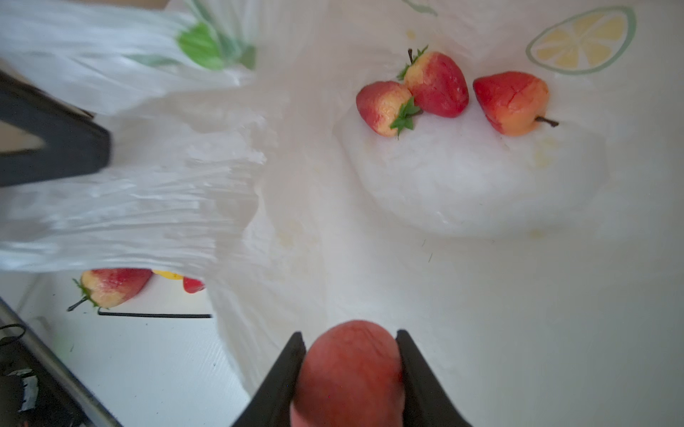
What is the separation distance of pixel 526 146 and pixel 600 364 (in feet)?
0.604

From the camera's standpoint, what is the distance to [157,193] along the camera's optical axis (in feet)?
0.317

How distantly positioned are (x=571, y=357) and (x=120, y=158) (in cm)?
31.4

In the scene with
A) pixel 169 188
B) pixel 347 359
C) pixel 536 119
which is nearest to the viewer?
pixel 347 359

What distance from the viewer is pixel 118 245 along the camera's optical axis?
0.092 metres

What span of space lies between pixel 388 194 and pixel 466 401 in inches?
7.38

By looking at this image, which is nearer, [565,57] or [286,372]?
[286,372]

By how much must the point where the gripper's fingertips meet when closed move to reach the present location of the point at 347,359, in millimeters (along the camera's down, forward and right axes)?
(-8, -23, 1)

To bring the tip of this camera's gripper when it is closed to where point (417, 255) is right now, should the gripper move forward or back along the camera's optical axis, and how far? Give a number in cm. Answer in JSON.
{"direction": "forward", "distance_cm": 14.9}

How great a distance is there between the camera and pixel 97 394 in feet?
0.962

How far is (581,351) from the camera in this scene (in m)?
0.191

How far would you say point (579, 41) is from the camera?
265mm

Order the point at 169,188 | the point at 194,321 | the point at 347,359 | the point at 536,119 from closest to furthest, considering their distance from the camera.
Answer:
1. the point at 347,359
2. the point at 169,188
3. the point at 536,119
4. the point at 194,321

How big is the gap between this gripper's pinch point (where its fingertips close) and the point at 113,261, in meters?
0.096

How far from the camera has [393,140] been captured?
0.286 metres

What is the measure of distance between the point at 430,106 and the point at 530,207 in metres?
0.136

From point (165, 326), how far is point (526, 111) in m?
0.454

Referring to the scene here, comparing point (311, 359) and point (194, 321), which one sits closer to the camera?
point (311, 359)

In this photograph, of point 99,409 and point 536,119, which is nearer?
point 536,119

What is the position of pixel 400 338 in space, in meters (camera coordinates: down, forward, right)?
(0.042, 0.082, 0.018)

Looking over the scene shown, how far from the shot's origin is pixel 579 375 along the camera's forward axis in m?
0.188

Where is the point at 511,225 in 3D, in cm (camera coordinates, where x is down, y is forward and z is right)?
(1.6, 22.9, 15.5)

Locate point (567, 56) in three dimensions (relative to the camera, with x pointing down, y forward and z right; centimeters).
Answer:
(-15.6, 26.3, 23.9)

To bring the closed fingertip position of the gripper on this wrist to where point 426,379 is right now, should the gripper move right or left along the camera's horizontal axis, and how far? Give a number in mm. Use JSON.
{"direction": "right", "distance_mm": 22}

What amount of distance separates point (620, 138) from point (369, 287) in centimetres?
27.4

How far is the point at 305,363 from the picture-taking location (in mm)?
75

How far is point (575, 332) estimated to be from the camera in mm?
195
